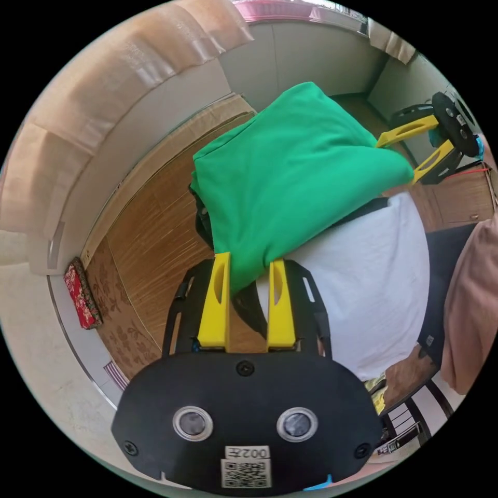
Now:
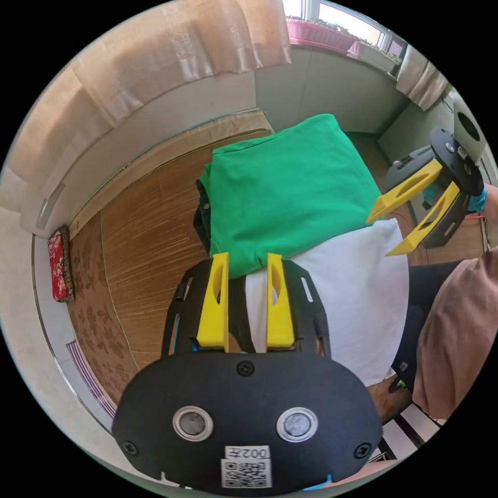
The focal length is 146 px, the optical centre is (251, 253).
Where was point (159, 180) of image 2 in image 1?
[154, 191]
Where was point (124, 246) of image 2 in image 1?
[137, 263]
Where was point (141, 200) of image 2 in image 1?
[142, 215]
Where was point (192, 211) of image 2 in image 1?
[193, 216]
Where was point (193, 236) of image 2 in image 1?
[199, 240]
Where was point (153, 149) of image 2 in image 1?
[140, 163]
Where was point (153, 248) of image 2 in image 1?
[165, 259]
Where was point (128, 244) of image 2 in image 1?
[140, 260]
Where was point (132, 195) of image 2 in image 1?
[132, 213]
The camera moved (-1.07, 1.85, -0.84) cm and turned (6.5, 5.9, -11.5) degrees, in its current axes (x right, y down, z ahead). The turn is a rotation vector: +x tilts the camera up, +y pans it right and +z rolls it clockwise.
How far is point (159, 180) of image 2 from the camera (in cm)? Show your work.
Same point in image 1: (154, 191)
Lens distortion: too large to triangulate
Depth by eye ≈ 36.1 cm
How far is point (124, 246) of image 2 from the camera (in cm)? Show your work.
Same point in image 1: (137, 263)
Lens distortion: too large to triangulate
Depth by eye ≈ 36.1 cm
